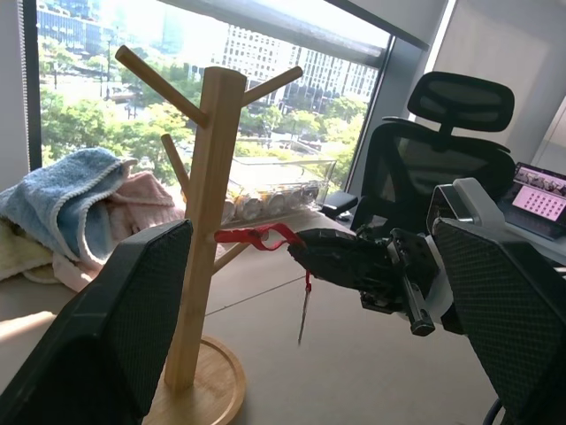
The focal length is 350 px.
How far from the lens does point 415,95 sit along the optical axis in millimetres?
1171

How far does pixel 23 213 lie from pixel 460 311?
52.1cm

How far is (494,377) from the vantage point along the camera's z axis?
0.075m

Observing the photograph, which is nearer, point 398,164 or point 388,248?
point 388,248

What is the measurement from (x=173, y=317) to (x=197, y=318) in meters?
0.219

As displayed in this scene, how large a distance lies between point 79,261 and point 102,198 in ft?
0.365

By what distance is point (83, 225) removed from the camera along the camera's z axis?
1.368ft

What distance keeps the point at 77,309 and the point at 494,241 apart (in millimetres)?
84

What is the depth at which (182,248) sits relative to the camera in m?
0.094

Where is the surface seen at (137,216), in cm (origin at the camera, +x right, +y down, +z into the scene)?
(-20.9, 0.3, 49.9)

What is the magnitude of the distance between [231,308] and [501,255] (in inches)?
16.06

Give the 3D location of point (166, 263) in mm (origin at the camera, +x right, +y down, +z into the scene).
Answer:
(-28, 12, 83)

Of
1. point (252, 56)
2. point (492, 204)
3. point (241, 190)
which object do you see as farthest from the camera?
point (252, 56)

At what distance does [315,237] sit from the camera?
9.75 inches

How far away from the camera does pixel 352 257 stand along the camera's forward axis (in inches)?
9.64

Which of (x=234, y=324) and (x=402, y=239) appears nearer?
(x=402, y=239)

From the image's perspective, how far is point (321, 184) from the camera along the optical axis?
79.6 cm

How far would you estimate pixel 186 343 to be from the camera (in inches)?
11.86

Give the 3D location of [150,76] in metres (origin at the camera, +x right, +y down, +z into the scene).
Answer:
(-0.072, -0.074, 0.187)

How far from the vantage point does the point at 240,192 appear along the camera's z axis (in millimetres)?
656

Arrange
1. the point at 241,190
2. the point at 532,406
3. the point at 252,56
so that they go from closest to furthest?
the point at 532,406
the point at 241,190
the point at 252,56

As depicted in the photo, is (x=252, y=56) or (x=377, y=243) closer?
(x=377, y=243)

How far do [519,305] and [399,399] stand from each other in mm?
363
